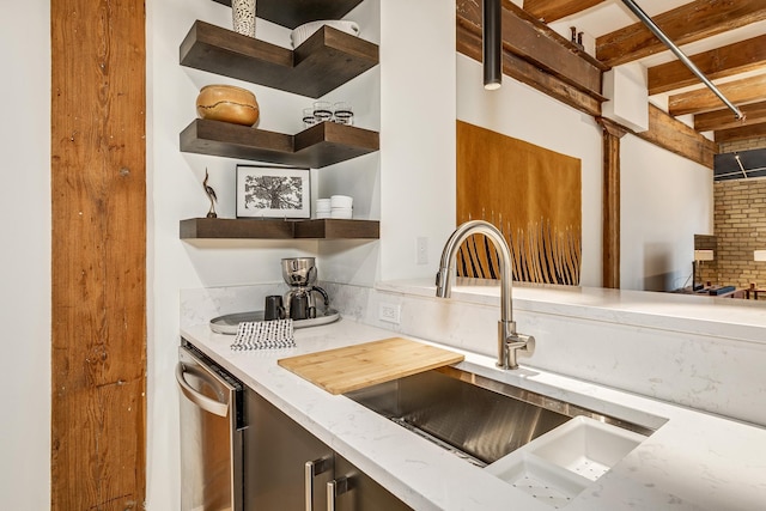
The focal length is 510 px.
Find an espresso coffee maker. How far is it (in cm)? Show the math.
Pixel: (302, 289)
Opposite edges: (297, 257), (306, 318)
Apparent span = sqrt((306 - 297)^2 + (318 - 257)^2) = 62 px
True span: about 18.9 cm
Depth = focal length * true span / apparent span = 510 * 18.9 / 62 = 155.5 cm
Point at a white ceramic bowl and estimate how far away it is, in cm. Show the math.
Pixel: (317, 25)
Opposite edges: (290, 35), (357, 24)
Apparent span = sqrt((357 - 290)^2 + (35 - 24)^2) = 68 px
True span: about 21.3 cm
Depth = focal length * true span / apparent span = 510 * 21.3 / 68 = 159.8 cm
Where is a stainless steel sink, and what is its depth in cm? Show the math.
Pixel: (473, 412)
Opposite edges: (346, 395), (652, 431)
Apparent span = sqrt((652 - 346)^2 + (431 - 395)^2) = 308 px
True span: about 68.3 cm
Depth = focal length * true span / apparent span = 510 * 68.3 / 308 = 113.1 cm
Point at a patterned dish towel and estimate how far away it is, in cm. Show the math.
Pixel: (265, 335)
Opposite edges: (235, 338), (291, 333)
Apparent span = sqrt((291 - 235)^2 + (338 - 333)^2) = 56 px
True span: about 14.7 cm
Depth = focal length * true span / apparent span = 510 * 14.7 / 56 = 133.9 cm
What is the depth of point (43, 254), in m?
1.361
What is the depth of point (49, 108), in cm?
136.6
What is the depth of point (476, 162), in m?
2.058
